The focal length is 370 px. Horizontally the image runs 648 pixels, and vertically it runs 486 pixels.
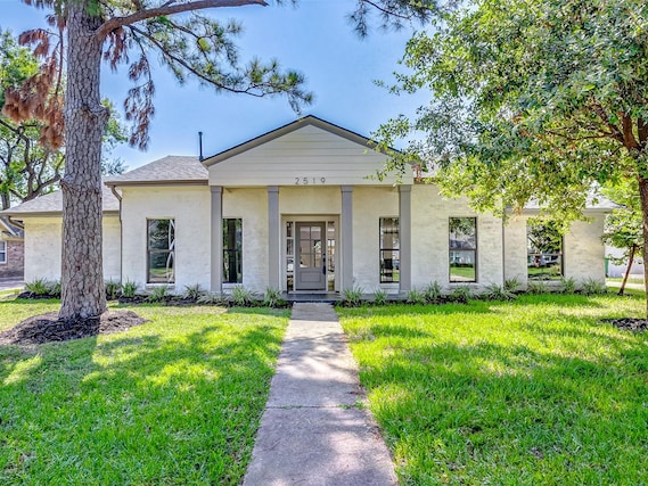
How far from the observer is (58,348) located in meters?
5.36

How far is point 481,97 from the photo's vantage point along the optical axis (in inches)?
250

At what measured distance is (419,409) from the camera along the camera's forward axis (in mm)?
3370

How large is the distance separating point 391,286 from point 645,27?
821cm

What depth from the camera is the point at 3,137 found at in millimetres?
24846

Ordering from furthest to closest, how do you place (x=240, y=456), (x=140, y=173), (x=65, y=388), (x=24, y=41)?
(x=140, y=173)
(x=24, y=41)
(x=65, y=388)
(x=240, y=456)

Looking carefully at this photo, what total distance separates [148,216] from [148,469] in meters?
9.80

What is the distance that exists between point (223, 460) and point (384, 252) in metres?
9.17

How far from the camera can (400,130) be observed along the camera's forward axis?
25.5 feet

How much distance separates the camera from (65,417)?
319 cm

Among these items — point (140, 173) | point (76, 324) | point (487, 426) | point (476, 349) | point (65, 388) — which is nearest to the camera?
point (487, 426)

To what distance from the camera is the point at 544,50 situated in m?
5.02

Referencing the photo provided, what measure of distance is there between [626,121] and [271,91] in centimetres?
655

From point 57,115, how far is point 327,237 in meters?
7.55

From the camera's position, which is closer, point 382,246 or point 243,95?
point 243,95

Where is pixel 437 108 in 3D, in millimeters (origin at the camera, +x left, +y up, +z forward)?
(-2225, 2637, 7363)

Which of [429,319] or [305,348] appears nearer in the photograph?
[305,348]

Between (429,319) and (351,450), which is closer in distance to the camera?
(351,450)

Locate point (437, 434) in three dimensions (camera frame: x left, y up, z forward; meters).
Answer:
(-0.90, -1.53, 2.99)

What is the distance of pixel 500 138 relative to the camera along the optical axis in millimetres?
5070

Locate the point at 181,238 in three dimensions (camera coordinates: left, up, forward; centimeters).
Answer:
(429, 14, 1098)

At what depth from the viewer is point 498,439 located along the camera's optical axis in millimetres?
2941

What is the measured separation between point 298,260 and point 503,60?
7654mm
